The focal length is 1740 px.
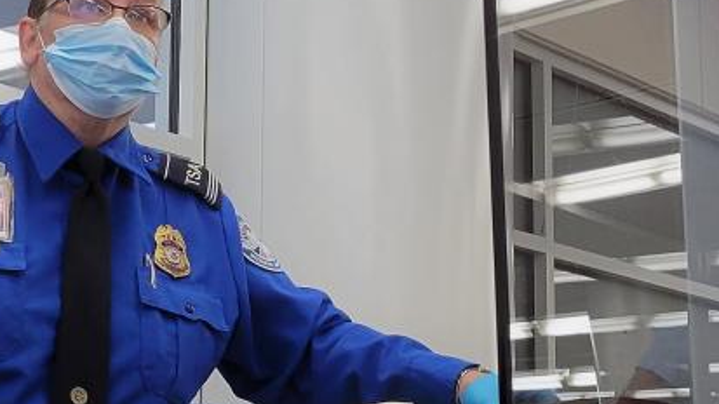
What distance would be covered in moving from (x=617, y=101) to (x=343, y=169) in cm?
367

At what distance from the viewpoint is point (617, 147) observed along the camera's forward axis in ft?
3.80

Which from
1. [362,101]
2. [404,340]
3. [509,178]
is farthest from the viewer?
[362,101]

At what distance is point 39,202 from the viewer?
2030 millimetres

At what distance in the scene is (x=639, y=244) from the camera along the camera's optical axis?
116cm

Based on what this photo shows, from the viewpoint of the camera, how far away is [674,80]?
1.21m

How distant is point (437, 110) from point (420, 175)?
0.21m

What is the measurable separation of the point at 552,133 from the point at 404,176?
12.6 feet

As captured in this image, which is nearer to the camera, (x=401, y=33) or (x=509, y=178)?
(x=509, y=178)

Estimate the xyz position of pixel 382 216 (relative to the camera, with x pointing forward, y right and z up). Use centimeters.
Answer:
(481, 6, -4)

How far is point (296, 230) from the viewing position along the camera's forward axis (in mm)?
4821

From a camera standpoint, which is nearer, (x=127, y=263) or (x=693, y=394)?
(x=693, y=394)

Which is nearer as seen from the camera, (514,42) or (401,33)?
(514,42)

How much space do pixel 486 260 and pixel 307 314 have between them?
249 cm

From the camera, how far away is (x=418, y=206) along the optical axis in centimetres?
485

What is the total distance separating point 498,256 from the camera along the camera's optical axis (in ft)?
3.03

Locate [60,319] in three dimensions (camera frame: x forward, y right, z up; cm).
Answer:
(193, -34, -13)

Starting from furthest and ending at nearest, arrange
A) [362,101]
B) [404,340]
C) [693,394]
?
1. [362,101]
2. [404,340]
3. [693,394]

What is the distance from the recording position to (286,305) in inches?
80.7

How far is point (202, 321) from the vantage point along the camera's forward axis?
202cm

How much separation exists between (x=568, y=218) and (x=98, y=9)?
1409 millimetres

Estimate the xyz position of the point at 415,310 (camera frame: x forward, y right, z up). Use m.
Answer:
(4.79, 0.15, -0.30)

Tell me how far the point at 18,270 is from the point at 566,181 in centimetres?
103
